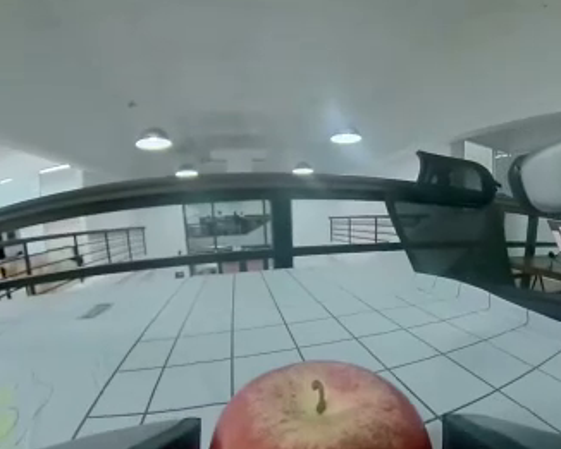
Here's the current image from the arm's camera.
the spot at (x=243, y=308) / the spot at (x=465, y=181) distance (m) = 0.865
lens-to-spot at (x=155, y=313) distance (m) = 0.374
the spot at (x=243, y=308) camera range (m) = 0.377
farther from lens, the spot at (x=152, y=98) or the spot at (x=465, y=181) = spot at (x=152, y=98)
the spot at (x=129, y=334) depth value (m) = 0.303
